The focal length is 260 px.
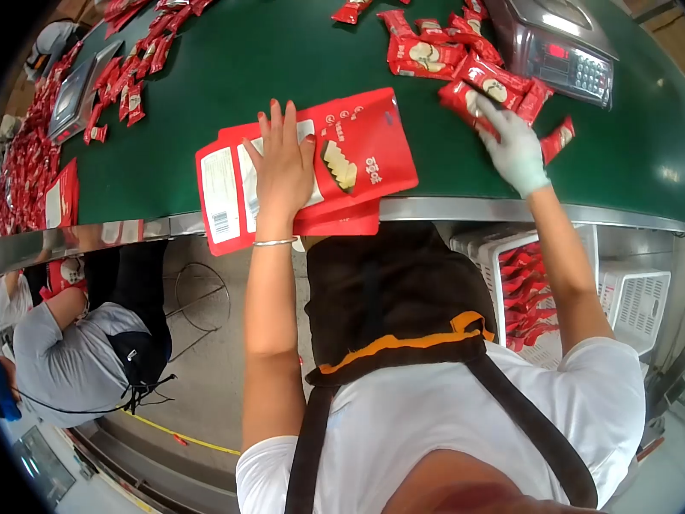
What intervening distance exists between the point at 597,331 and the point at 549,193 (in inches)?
8.39

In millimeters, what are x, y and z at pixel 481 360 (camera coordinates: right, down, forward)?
(135, 104, 220)

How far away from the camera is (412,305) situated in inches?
17.99

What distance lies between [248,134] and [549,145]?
1.799ft

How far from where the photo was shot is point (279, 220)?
1.095ft

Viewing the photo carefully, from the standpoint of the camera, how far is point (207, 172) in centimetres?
41.8

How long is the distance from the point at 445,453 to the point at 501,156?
1.258ft

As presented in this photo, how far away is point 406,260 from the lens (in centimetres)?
49.1

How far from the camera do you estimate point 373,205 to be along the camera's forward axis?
1.324 feet

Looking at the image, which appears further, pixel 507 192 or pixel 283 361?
pixel 507 192

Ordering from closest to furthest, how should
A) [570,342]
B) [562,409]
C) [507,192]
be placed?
1. [562,409]
2. [570,342]
3. [507,192]

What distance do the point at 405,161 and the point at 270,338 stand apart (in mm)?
298

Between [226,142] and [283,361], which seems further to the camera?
[226,142]

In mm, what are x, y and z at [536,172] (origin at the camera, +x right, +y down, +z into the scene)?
(280, -126, 293)

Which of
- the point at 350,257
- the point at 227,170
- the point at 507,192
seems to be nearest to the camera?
the point at 507,192

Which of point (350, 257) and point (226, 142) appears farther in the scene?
point (350, 257)

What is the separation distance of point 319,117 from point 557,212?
15.62 inches

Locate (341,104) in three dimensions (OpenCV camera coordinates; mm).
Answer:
(-7, -240, 367)

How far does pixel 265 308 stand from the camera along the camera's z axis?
34.0 cm

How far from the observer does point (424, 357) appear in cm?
26.5

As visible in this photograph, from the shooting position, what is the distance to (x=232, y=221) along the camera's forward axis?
16.61 inches

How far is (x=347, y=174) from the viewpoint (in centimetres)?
34.4

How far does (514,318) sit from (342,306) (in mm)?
786
